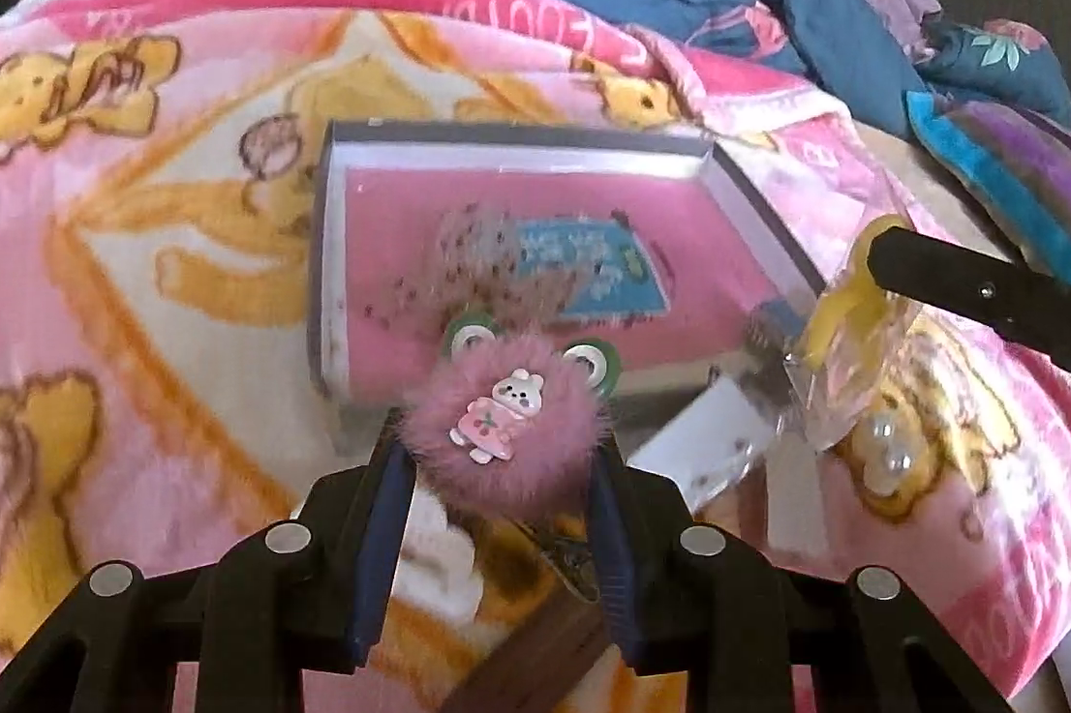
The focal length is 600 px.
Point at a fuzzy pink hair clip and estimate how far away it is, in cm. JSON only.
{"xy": [505, 426], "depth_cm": 10.0}
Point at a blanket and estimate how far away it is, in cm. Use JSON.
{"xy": [21, 351], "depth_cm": 24.4}
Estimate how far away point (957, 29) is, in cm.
67.8
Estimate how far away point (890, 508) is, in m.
0.262
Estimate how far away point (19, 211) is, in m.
0.308
